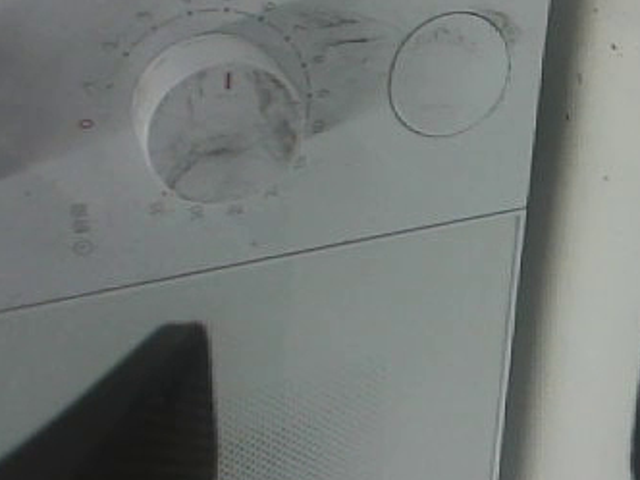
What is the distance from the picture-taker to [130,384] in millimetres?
102

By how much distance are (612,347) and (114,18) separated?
170mm

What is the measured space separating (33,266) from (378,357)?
104 millimetres

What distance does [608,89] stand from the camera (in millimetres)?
261

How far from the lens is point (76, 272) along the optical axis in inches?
9.61

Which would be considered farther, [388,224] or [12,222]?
[388,224]

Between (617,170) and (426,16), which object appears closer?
(426,16)

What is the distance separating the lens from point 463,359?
11.99 inches

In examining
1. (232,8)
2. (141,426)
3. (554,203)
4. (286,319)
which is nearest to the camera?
(141,426)

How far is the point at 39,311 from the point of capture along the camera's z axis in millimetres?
247

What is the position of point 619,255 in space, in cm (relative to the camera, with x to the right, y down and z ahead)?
(8.6, 0.5, 27.2)

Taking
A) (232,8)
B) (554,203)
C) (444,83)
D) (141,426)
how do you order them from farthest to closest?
(554,203), (444,83), (232,8), (141,426)

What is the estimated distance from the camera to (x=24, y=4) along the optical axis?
0.208 metres

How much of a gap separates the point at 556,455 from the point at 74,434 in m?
0.265

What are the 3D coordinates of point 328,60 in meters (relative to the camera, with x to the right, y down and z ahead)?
(0.002, -0.044, 0.236)

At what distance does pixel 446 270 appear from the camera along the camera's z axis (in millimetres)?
284

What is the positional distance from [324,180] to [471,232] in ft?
0.170

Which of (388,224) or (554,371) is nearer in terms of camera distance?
(388,224)

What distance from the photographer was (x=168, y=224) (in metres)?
0.245

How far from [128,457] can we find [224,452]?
0.201m

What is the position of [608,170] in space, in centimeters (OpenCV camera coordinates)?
(8.2, -2.0, 26.9)

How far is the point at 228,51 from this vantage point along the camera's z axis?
0.708 feet

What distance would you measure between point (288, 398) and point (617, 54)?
136mm
